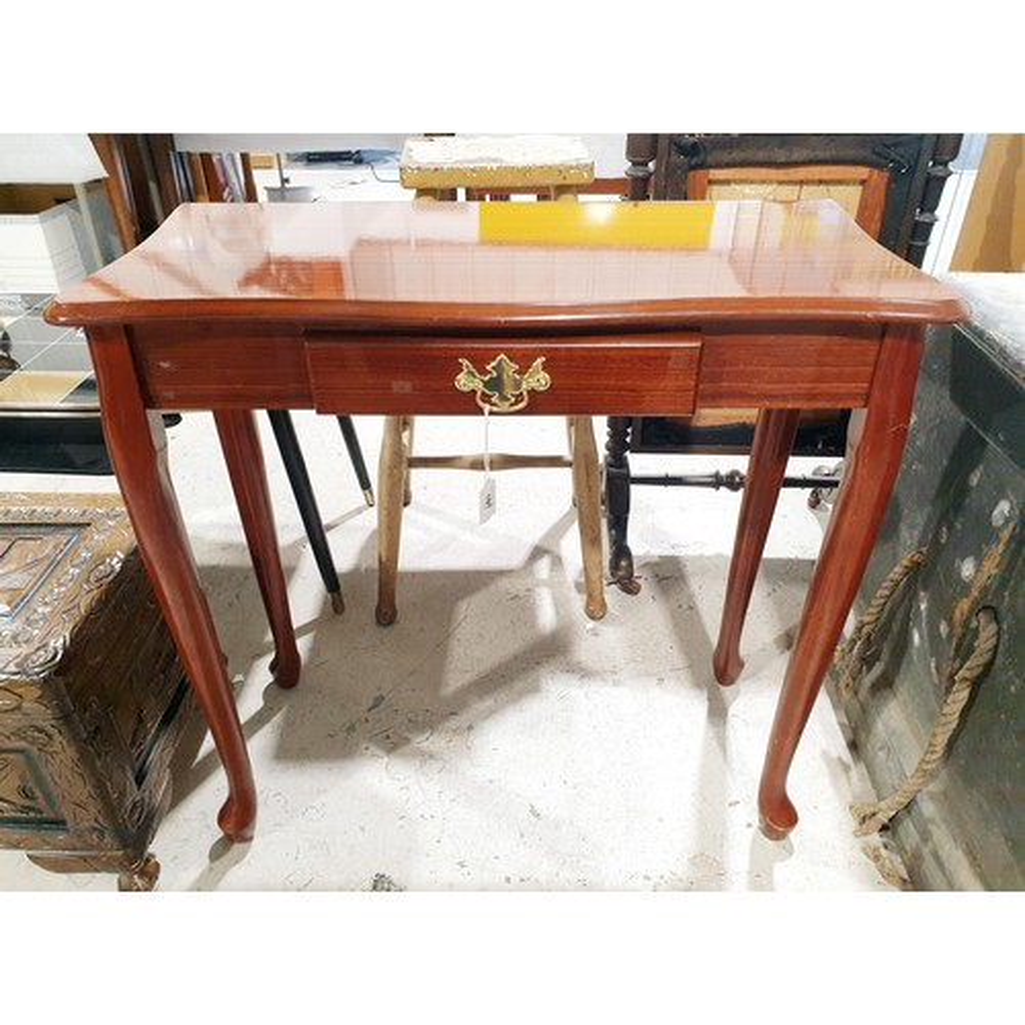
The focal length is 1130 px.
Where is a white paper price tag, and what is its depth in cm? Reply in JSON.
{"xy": [488, 480], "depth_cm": 120.7}
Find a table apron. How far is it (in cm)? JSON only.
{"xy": [568, 372], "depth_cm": 97.5}
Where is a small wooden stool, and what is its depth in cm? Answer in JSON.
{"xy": [398, 431], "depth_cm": 145.2}
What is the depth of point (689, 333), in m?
0.961
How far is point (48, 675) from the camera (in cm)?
107.0
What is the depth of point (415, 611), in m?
1.634
